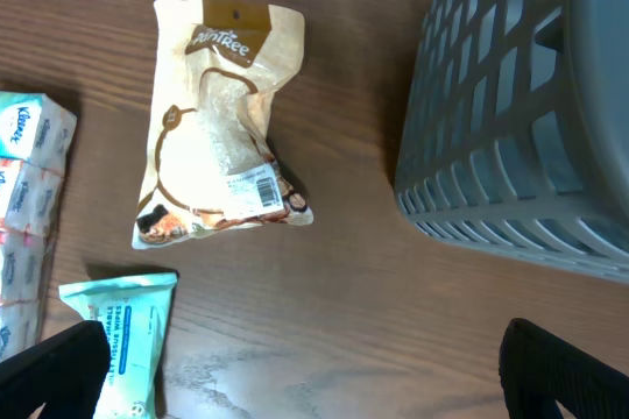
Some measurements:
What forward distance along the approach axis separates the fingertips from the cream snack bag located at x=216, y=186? 22.1 centimeters.
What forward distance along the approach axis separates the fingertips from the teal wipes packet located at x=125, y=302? 16.2 centimeters.
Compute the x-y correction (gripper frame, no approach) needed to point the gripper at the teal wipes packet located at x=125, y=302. Left: 12.6 centimeters / down: 12.2 centimeters.
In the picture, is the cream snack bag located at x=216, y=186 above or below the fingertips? Above.
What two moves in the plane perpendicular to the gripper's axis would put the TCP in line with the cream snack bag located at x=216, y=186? Left: 5.9 centimeters / down: 4.9 centimeters.
